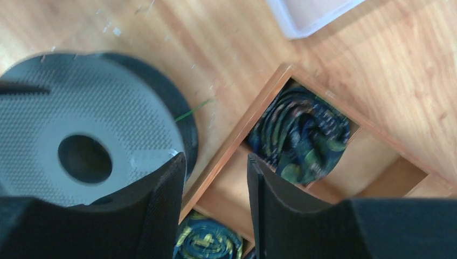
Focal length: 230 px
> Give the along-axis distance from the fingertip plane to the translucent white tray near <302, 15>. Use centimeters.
The translucent white tray near <302, 15> lies ahead of the gripper tips, along the gripper axis, by 15.1 cm.
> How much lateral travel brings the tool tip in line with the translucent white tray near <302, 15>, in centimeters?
Centering the tool tip on the translucent white tray near <302, 15> calls for a sideways translation of 8.0 cm to the right.
